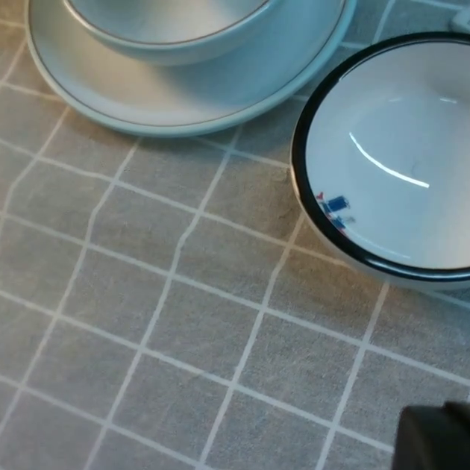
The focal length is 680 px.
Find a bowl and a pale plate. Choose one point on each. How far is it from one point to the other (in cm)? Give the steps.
Bowl: pixel (440, 150), depth ≈ 30.4 cm
Pale plate: pixel (148, 99), depth ≈ 36.0 cm
Difference across the image ≈ 14.0 cm
Depth difference = 36.0 - 30.4 = 5.6 cm
Total distance = √(difference across the image² + depth difference²) = √(14.0² + 5.6²) = 15.1 cm
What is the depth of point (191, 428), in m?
0.311
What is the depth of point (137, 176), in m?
0.357
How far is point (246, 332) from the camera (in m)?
0.320
